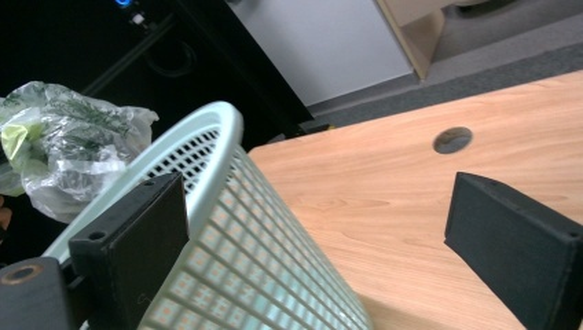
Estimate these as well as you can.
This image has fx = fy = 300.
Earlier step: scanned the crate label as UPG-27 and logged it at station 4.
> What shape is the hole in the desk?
Round
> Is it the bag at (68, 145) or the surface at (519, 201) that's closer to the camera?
The surface at (519, 201) is closer to the camera.
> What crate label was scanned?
The label was UPG-27
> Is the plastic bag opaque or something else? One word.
Transparent
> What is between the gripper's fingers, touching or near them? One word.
Basket
